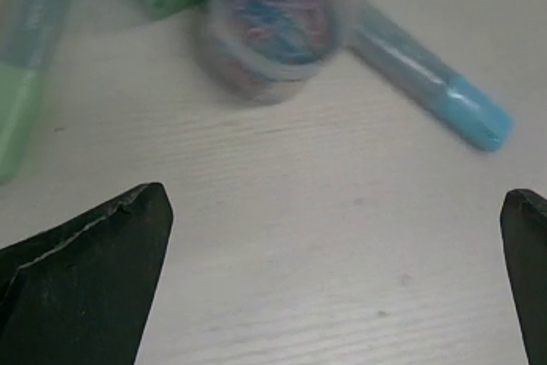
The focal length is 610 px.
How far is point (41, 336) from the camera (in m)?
0.091
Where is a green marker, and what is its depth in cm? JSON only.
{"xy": [17, 70], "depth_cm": 24.6}
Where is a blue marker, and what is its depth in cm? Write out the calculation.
Location: (430, 74)
Edges: (411, 97), (440, 61)
Apparent size = sqrt((440 - 411)^2 + (97 - 61)^2) = 46 px
Physical size ≈ 2.3 cm
Distance from the camera = focal length * physical size / apparent size = 610 * 2.3 / 46 = 30.5 cm
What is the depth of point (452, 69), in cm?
32.8
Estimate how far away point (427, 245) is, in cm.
31.0
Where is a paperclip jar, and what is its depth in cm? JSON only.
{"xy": [276, 22], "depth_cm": 25.4}
